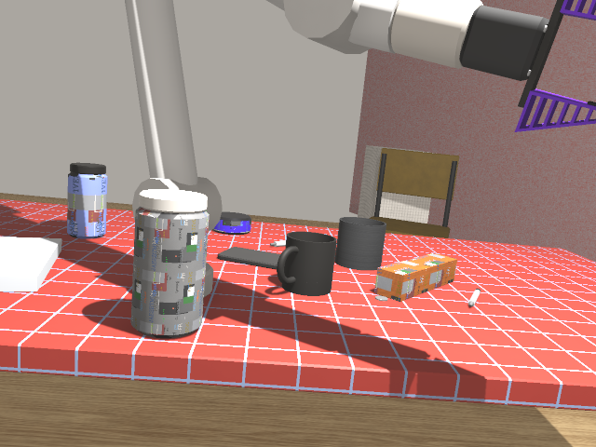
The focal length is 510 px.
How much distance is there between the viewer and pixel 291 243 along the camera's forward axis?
714 millimetres

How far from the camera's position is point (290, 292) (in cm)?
71.8

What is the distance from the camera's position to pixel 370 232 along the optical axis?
868mm

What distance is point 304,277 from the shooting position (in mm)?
708

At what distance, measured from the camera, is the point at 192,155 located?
25.55 inches

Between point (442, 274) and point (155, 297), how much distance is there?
0.491 metres

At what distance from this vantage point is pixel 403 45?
458 millimetres

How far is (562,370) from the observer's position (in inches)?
21.57

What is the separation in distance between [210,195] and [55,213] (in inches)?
23.72

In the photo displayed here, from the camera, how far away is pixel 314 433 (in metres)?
1.533

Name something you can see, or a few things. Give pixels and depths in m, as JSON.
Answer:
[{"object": "jar", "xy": [169, 263], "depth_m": 0.508}, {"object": "can", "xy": [234, 223], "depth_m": 1.055}, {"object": "mug", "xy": [360, 243], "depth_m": 0.871}]

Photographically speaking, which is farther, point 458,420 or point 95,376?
point 458,420

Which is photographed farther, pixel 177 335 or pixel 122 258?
pixel 122 258

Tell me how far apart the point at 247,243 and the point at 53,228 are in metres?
0.367

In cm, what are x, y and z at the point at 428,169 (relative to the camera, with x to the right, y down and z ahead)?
(71.6, -29.8, 276.7)

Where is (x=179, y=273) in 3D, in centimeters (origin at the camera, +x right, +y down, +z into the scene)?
(-12.0, 5.1, 51.3)

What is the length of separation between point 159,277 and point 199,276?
43 millimetres

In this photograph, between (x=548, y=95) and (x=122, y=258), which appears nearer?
(x=548, y=95)
